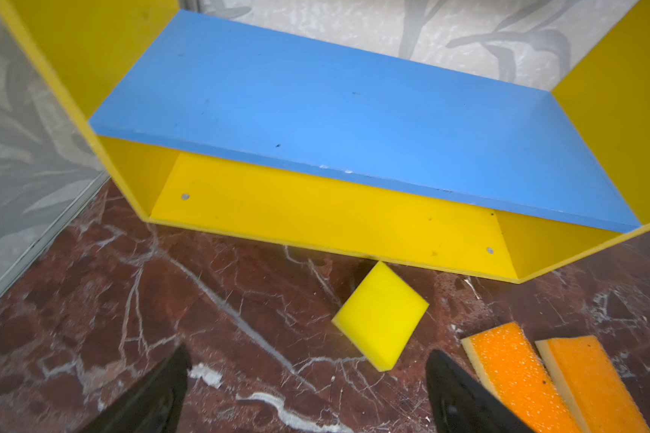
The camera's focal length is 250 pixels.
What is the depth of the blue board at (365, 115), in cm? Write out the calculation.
Actual size: about 48.2 cm
Endpoints: (130, 70), (595, 159)
Apparent size = sqrt((595 - 130)^2 + (159 - 70)^2) = 473 px
Depth = focal length * actual size / apparent size = 250 * 48.2 / 473 = 25.5 cm
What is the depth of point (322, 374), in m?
0.265
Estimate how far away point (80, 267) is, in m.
0.280
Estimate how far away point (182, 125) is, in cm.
21.5
